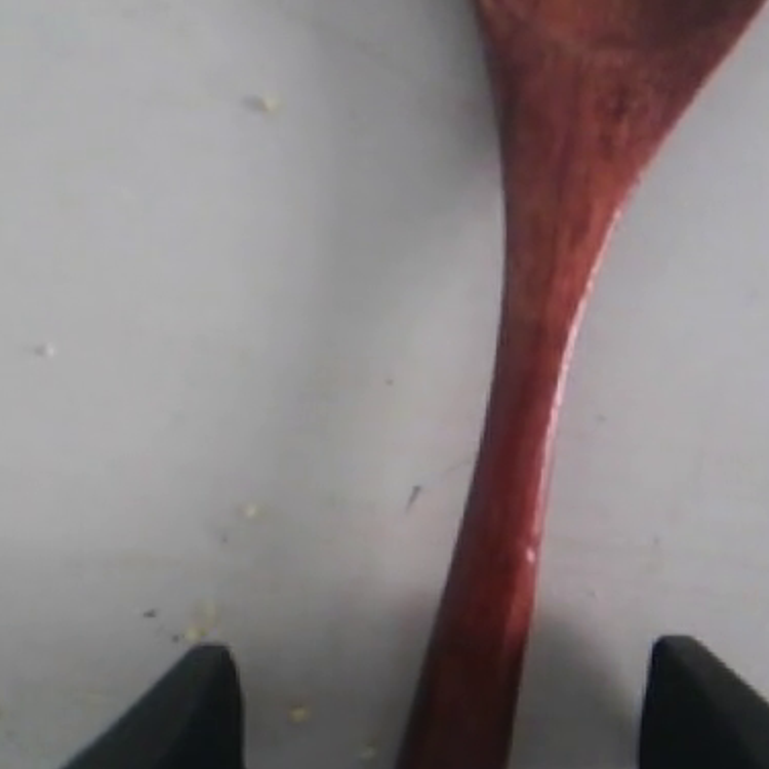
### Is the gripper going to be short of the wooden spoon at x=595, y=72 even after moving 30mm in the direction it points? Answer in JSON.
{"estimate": false}

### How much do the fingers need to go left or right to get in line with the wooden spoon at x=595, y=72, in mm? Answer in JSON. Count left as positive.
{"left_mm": -17}

